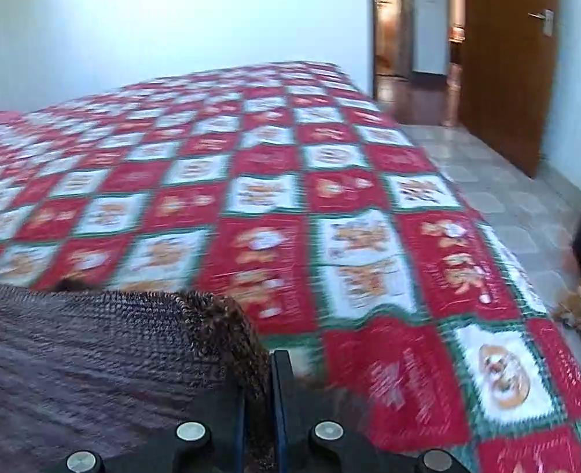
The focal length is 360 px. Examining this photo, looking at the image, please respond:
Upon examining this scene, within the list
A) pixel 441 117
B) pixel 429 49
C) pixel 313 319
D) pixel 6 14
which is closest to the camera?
pixel 313 319

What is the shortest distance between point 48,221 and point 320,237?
355 millimetres

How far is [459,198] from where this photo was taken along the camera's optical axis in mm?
393

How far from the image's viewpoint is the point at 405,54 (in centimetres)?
341.7

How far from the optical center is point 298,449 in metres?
0.068

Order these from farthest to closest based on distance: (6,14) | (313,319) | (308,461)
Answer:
(6,14), (313,319), (308,461)

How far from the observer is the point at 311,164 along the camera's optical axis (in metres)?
0.459

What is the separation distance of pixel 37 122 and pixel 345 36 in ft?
5.750

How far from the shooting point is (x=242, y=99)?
0.752 m

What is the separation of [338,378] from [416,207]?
0.737 ft

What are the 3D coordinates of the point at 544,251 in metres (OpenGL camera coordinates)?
(1.060, -0.033, -1.205)

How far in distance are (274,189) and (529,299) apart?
0.295 m

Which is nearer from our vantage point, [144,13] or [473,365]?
[473,365]

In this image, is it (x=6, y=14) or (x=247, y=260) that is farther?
(x=6, y=14)

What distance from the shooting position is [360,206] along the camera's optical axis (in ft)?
1.216

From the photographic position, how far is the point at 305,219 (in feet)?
1.172

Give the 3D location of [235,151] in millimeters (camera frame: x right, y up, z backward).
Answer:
(-79, 128, -517)

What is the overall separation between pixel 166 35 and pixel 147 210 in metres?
1.913

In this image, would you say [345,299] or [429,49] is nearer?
[345,299]

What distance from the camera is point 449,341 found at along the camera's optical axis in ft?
0.731

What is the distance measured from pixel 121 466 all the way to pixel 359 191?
37.2 cm

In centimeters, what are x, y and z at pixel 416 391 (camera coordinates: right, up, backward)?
(8.0, -9.2, -19.4)

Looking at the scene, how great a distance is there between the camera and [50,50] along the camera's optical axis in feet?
5.486
